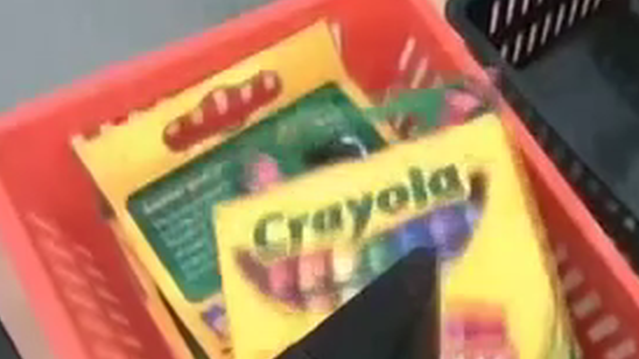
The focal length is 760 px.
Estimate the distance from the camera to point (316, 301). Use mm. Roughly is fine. 155 mm
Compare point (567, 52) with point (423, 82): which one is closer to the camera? point (423, 82)
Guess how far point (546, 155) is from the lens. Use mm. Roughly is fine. 191 mm
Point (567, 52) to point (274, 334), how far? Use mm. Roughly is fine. 159 mm
